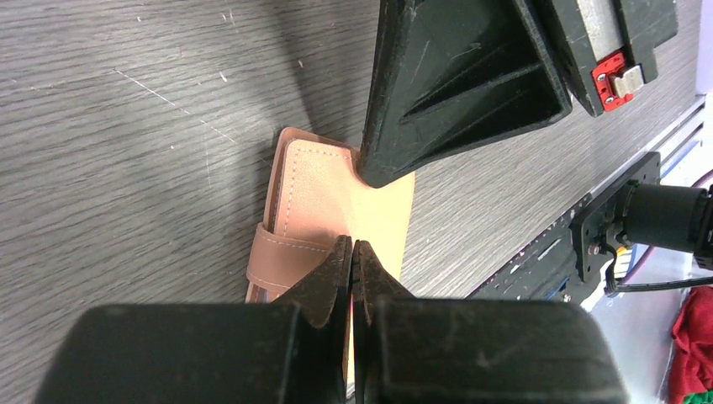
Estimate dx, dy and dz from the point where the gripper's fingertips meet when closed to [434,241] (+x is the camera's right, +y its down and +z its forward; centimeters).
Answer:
(5.1, 0.5, 7.5)

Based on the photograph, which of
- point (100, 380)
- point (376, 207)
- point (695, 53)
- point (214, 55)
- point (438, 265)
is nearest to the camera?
point (100, 380)

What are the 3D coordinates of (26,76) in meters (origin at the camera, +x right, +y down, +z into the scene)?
(-0.099, -0.038, 0.108)

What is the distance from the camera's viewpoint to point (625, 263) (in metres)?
0.405

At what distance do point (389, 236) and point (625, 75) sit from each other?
0.340ft

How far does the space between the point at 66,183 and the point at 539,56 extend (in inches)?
5.92

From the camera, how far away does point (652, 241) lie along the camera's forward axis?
1.145 feet

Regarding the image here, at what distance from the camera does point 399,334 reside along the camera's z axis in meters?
0.033

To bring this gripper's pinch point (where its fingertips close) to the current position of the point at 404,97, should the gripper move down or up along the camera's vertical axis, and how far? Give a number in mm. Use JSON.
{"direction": "up", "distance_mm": 54}

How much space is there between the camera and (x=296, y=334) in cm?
3.7

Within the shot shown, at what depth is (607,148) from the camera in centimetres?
35.7

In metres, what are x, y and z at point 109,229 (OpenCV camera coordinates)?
(-0.086, 0.009, 0.125)

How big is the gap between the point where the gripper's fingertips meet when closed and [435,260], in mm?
96

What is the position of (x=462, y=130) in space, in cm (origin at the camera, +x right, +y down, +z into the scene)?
(4.1, -2.8, 13.8)

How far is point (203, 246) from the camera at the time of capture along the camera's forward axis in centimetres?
14.4

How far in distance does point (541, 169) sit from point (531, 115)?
18.8 centimetres

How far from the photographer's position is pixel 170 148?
0.133 metres

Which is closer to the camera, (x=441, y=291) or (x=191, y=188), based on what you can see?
(x=191, y=188)

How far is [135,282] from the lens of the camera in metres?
0.132

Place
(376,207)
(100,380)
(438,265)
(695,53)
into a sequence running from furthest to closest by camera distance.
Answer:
(695,53) → (438,265) → (376,207) → (100,380)

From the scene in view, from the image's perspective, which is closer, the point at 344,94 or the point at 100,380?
the point at 100,380

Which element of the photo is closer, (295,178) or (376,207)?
(295,178)

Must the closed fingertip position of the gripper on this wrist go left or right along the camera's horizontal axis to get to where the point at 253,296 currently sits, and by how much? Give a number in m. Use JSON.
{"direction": "left", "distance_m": 0.041}

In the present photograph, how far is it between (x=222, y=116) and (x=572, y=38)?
0.118 meters

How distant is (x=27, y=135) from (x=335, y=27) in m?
0.122

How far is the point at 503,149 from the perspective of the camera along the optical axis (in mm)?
254

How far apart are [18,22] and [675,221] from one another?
0.457 meters
